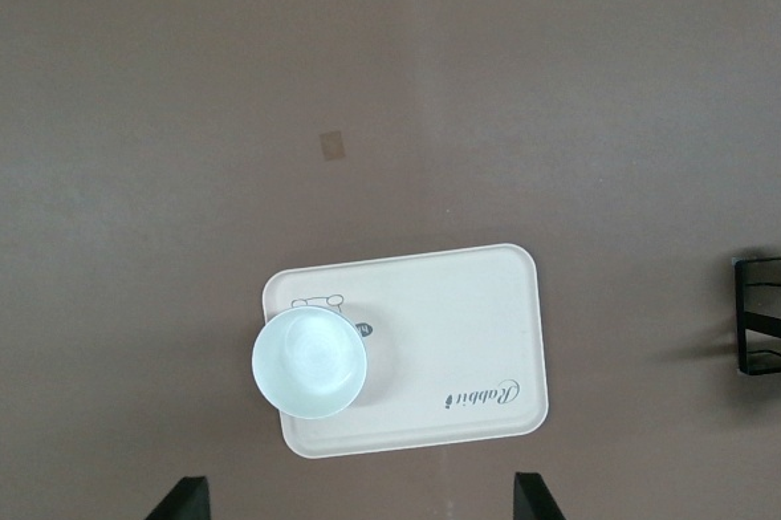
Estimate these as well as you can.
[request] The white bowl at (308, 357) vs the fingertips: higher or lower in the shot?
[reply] higher
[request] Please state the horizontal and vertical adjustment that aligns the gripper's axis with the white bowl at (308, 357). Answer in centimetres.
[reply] left 9 cm / down 5 cm
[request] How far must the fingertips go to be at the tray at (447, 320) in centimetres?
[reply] approx. 42 cm
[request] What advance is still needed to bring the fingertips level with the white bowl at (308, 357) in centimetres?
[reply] approx. 41 cm
